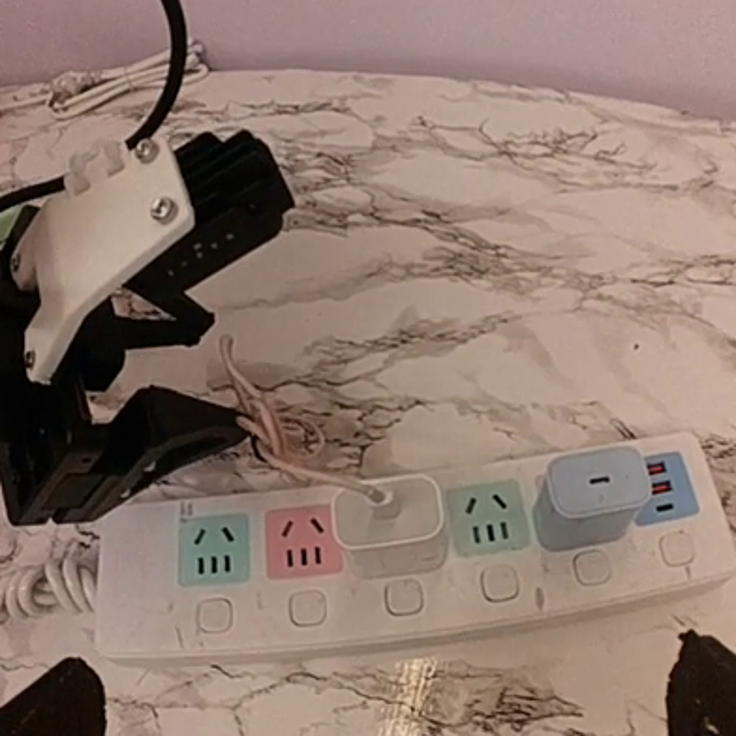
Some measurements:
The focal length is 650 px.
If a divider is placed between the power strip and the plug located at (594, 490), on which side of it in the image does the plug end up, left or right? right
If the power strip and the plug swapped places, which one would move rightward in the picture, the power strip or the plug? the power strip
